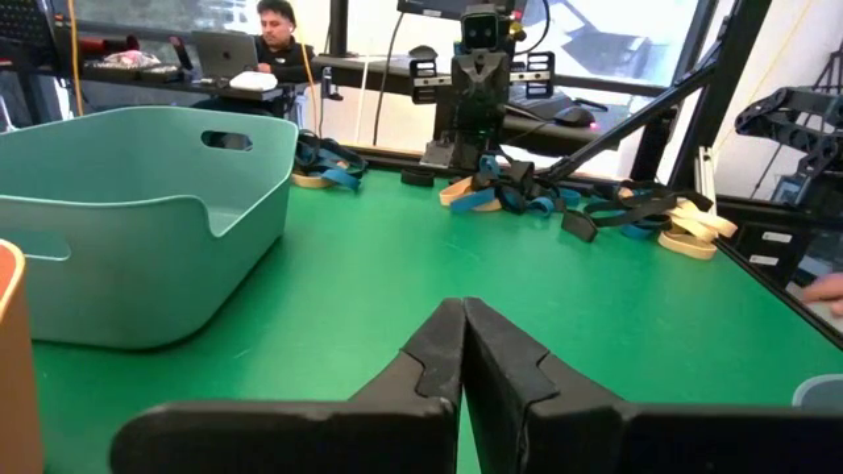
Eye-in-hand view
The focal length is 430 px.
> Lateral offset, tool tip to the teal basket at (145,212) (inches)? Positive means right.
-7
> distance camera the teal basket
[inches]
10
